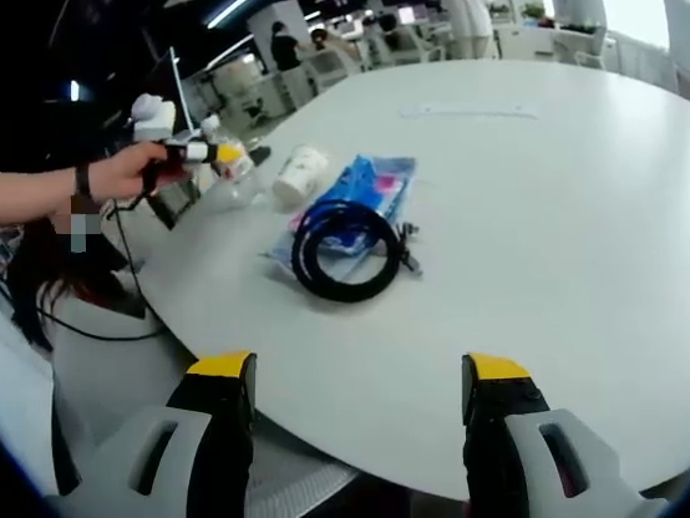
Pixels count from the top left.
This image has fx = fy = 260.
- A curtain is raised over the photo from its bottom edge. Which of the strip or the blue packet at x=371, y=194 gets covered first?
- The blue packet
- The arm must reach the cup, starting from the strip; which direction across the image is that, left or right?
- Left
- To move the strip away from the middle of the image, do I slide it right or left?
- Right
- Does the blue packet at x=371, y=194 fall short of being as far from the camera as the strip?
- Yes
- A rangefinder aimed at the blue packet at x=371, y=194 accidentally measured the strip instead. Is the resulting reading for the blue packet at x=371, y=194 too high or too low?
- Too high
